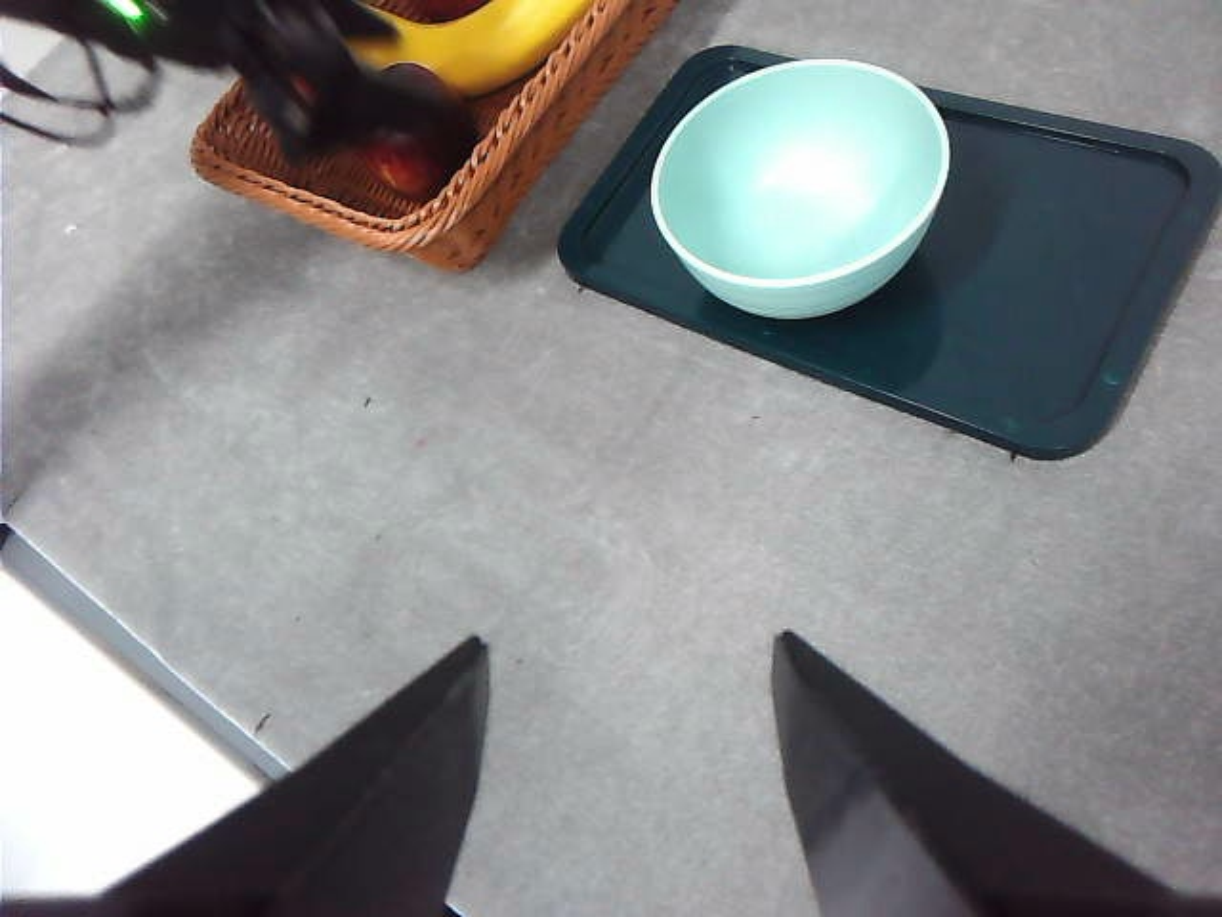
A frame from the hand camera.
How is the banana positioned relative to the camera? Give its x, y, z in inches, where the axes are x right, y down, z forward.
[-2.7, -8.9, 18.5]

